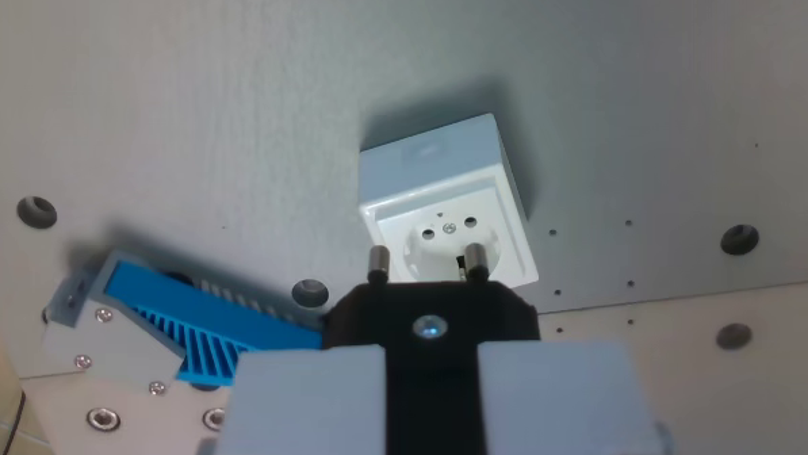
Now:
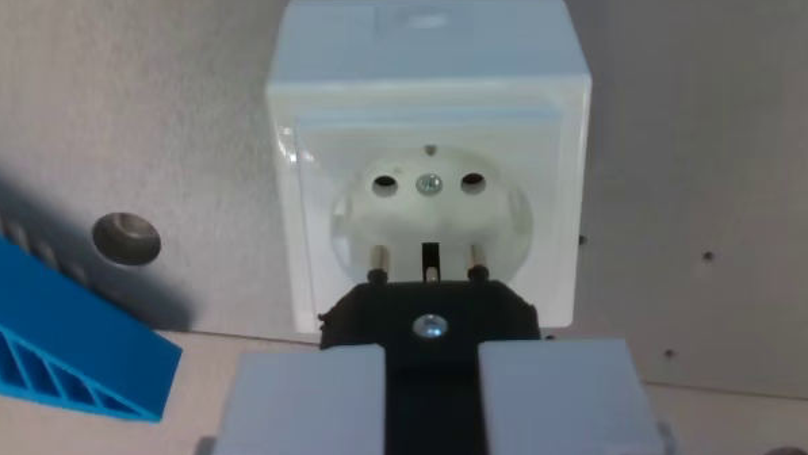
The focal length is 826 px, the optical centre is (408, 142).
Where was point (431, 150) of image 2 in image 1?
[440, 215]
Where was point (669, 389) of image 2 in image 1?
[639, 304]
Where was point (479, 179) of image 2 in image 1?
[473, 219]
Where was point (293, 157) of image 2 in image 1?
[378, 233]
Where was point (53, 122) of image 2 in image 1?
[260, 242]
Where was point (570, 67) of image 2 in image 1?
[491, 161]
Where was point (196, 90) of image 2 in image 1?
[325, 208]
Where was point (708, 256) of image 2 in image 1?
[628, 223]
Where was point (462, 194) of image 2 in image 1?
[467, 228]
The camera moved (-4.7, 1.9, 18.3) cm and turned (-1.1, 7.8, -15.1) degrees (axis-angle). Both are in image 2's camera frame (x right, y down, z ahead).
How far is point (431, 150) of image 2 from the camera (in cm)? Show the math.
Same point in image 1: (440, 215)
Lens distortion: small
Corrected for the turn = (440, 215) rotated by (1.1, -7.8, 15.1) degrees = (310, 191)
Disparity in x = 310 - 431 = -121 px
Pixels from centre = 310 - 408 = -98 px
Depth = (focal length * move right - pixels from centre * move ahead) / disparity = (826 * (-4.7) - (-98) * 18.3) / (-121) = (-3882.2 - (-1793.4)) / (-121) = -2088.8 / (-121) = 17.3 cm
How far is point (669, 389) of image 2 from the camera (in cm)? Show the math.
Same point in image 1: (639, 304)
Lens distortion: small
Corrected for the turn = (639, 304) rotated by (1.1, -7.8, 15.1) degrees = (476, 322)
Disparity in x = 476 - 669 = -193 px
Pixels from centre = 476 - 408 = 68 px
Depth = (focal length * move right - pixels from centre * move ahead) / disparity = (826 * (-4.7) - 68 * 18.3) / (-193) = (-3882.2 - 1244.4) / (-193) = -5126.6 / (-193) = 26.6 cm
